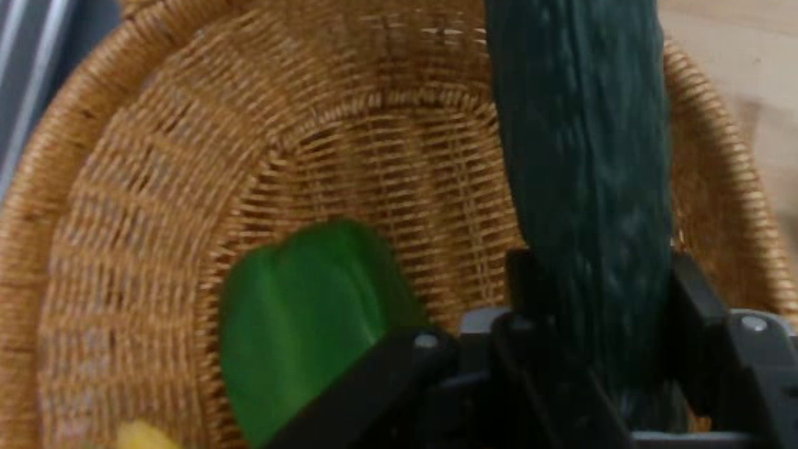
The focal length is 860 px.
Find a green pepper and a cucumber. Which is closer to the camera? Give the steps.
Green pepper: pixel (303, 322), depth ≈ 28.0 cm
Cucumber: pixel (579, 86), depth ≈ 14.6 cm
Comparison: 14.6 < 28.0
Closer: cucumber
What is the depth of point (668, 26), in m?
0.33
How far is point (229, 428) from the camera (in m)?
0.33
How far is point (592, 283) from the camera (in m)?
0.15
